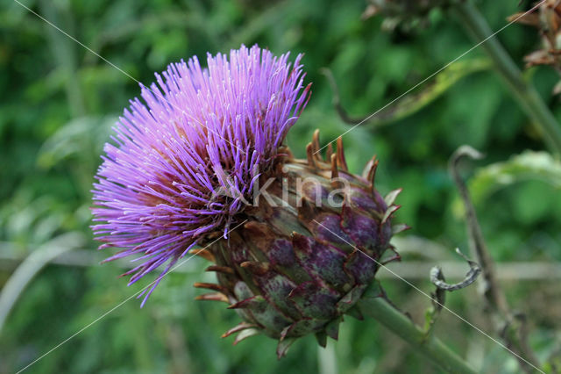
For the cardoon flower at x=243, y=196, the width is 2.4 inches.
